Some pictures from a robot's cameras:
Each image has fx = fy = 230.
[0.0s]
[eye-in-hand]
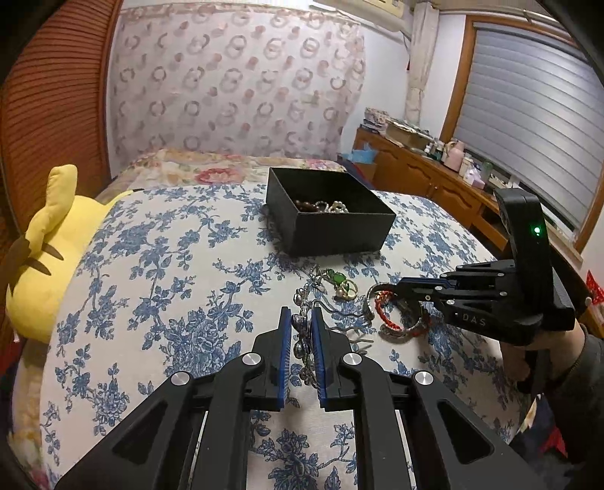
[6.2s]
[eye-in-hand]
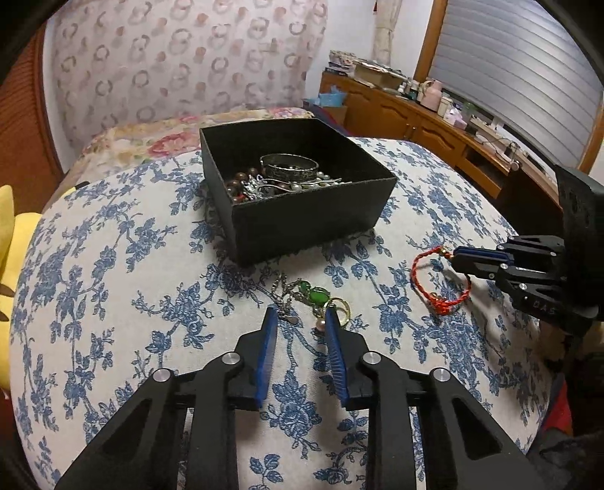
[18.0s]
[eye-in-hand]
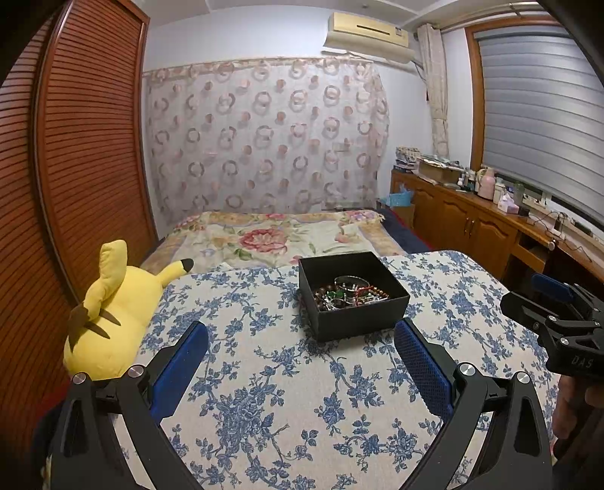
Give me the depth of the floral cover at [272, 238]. 1235 millimetres
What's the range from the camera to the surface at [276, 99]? 1715 millimetres
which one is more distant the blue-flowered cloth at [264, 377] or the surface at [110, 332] the surface at [110, 332]
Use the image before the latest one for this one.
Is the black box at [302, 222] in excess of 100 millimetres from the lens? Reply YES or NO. YES
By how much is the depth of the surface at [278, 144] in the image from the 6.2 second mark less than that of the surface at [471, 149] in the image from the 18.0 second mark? 1252 millimetres
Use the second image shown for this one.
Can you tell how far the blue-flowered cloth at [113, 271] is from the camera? 136 millimetres
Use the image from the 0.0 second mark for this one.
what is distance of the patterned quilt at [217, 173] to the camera 1097 millimetres
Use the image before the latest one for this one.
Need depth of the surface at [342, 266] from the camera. 173 millimetres
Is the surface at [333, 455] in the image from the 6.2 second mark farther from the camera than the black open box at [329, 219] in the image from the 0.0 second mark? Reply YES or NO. NO
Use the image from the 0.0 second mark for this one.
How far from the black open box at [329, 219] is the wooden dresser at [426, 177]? 1561 millimetres
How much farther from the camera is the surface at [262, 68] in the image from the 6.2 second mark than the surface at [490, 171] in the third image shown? 253 millimetres
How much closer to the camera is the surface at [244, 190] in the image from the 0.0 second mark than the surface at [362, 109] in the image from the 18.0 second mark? 1468 millimetres
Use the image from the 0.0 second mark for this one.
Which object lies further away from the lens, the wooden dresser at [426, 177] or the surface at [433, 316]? the wooden dresser at [426, 177]
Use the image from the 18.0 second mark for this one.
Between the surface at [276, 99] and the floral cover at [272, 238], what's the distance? 1377 millimetres
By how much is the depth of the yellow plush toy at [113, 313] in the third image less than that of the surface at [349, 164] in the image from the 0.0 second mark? 1118 millimetres
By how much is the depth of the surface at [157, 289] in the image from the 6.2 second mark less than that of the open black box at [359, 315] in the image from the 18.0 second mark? 137 millimetres
